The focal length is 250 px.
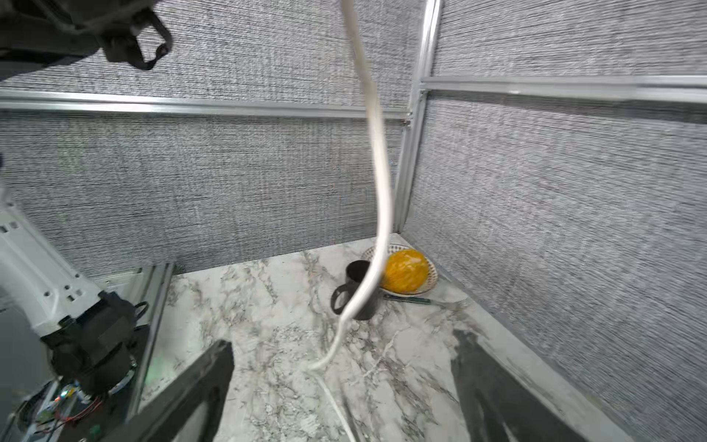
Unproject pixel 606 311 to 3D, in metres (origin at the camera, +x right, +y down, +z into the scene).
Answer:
(0.476, 0.164, 0.447)

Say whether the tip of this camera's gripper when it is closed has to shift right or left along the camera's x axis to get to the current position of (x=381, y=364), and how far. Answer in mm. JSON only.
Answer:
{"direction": "right", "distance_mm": 70}

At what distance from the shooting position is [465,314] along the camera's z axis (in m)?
0.598

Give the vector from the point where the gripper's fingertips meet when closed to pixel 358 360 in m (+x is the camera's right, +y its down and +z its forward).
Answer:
(0.026, 0.212, 0.381)

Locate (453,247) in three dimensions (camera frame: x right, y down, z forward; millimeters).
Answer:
(331, 93, 754)

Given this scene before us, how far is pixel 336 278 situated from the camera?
682mm

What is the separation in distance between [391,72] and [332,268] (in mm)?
570

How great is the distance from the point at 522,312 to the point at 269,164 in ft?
2.390

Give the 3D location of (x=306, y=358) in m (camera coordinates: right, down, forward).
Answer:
(-0.073, 0.256, 0.472)

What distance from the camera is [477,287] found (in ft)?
2.254

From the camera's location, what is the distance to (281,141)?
686mm

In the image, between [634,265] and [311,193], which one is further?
[311,193]

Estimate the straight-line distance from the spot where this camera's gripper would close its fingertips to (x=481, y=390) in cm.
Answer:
4.6

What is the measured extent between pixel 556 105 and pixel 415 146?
39.8cm

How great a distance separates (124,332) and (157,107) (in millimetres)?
420

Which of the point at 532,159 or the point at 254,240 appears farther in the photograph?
the point at 254,240

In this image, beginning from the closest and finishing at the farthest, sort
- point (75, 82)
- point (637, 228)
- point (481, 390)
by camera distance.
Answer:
point (481, 390)
point (637, 228)
point (75, 82)

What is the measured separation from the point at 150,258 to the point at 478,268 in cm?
88.9

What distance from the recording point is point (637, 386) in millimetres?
418

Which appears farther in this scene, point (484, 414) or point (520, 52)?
point (520, 52)

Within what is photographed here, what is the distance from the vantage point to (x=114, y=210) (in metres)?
0.587

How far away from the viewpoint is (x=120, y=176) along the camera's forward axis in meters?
0.568

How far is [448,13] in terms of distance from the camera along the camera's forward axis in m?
0.684

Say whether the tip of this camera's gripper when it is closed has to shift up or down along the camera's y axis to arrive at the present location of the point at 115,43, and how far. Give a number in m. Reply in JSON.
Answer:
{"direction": "up", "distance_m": 0.186}

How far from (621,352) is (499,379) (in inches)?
23.53

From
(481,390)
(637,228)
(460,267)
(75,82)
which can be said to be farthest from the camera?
(460,267)

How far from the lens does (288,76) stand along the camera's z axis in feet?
2.071
